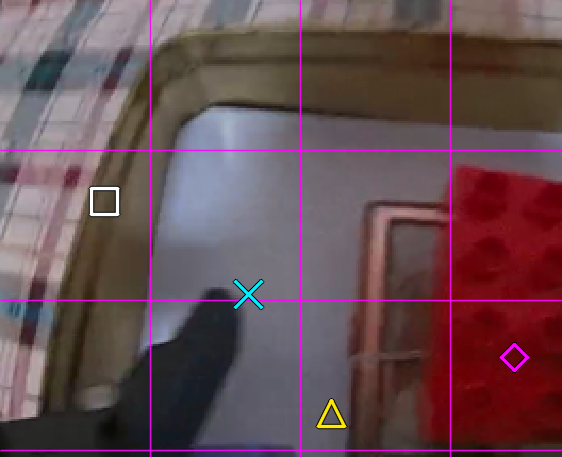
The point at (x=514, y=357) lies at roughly 3 in from the camera.
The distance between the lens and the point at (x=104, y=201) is 5 in.
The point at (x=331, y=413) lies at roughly 5 in from the camera.
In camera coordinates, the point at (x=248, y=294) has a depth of 6 in.
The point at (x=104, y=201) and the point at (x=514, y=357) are 4 in apart.
